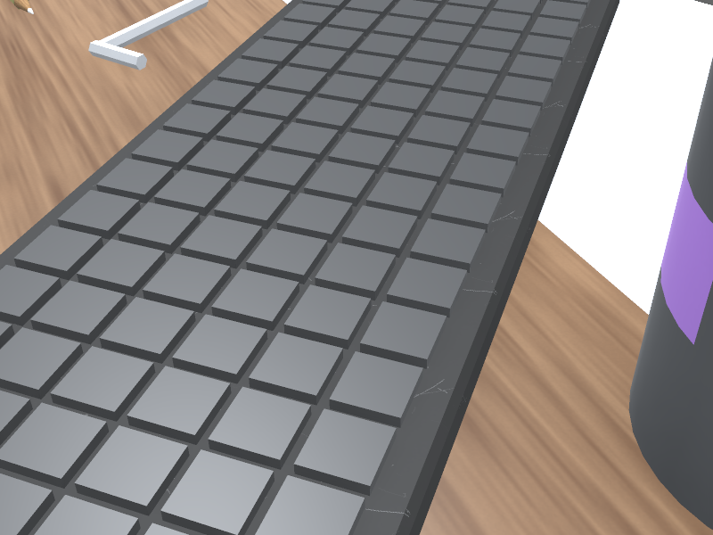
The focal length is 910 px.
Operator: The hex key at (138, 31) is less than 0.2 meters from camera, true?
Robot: No
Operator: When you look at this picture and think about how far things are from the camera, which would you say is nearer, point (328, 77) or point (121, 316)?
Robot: Point (121, 316)
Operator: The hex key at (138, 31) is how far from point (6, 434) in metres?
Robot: 0.238 meters
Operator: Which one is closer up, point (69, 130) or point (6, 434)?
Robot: Point (6, 434)
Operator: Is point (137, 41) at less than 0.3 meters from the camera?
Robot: No
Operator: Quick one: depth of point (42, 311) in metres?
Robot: 0.218 meters
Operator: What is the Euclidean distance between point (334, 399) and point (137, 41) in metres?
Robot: 0.245 meters
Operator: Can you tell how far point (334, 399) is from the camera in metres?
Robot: 0.195 meters
